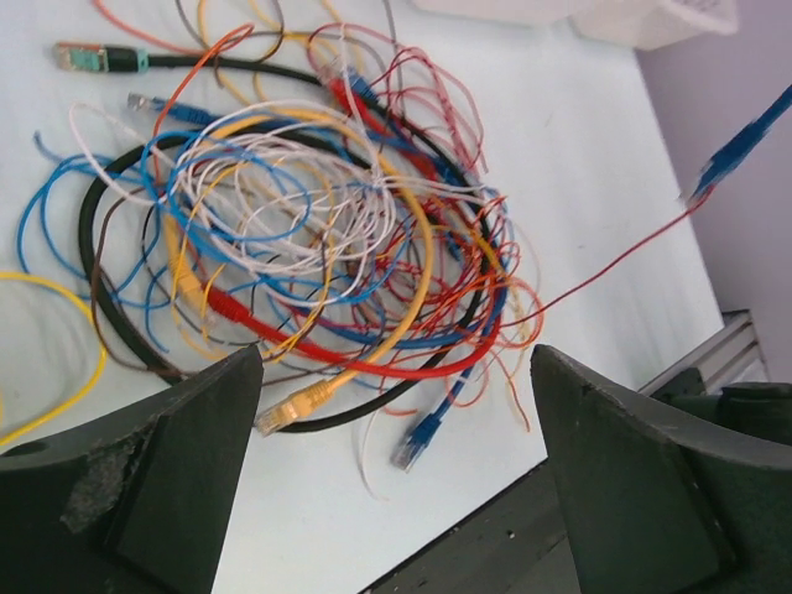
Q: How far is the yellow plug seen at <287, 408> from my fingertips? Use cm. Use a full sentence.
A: The straight-line distance between the gripper tips and the yellow plug seen at <287, 408> is 13.7 cm.
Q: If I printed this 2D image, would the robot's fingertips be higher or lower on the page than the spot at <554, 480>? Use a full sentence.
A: The robot's fingertips are higher in the 2D image.
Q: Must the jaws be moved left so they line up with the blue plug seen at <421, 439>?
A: no
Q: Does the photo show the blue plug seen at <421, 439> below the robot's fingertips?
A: Yes.
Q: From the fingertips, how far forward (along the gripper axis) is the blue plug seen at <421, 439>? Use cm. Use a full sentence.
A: The approach depth from the fingertips to the blue plug seen at <421, 439> is about 5.6 cm.
